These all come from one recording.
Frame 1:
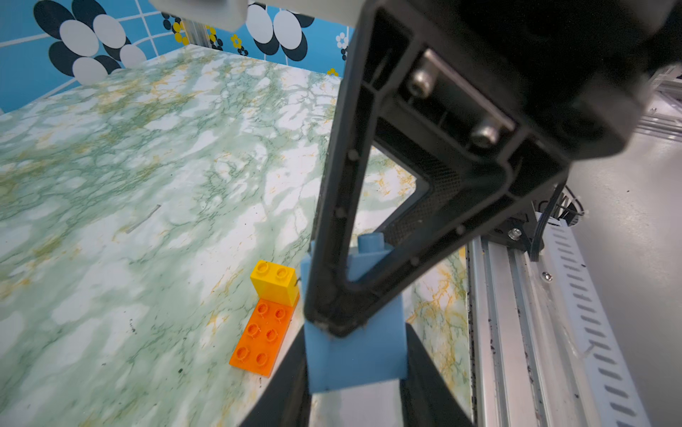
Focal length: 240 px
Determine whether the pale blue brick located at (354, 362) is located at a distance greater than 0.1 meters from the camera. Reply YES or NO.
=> NO
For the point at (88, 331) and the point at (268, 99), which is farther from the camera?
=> the point at (268, 99)
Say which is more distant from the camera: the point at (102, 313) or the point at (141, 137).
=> the point at (141, 137)
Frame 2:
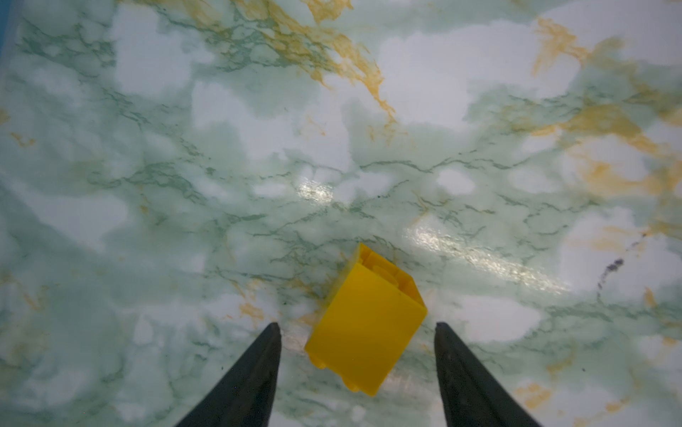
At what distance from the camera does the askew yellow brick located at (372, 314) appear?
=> 0.091 meters
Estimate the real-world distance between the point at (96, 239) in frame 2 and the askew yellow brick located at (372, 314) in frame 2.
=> 0.149 meters
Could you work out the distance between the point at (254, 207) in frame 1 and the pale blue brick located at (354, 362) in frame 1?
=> 0.250 meters
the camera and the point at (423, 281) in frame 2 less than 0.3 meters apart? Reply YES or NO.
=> YES
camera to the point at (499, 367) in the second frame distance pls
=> 0.120 meters
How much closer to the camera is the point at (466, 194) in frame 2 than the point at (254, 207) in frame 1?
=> 0.175 meters
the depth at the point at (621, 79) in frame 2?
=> 0.111 meters
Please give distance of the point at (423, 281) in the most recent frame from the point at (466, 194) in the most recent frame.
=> 0.046 meters
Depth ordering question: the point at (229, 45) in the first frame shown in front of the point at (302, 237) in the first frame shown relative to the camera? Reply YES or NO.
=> NO
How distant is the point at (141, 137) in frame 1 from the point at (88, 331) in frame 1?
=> 0.271 meters
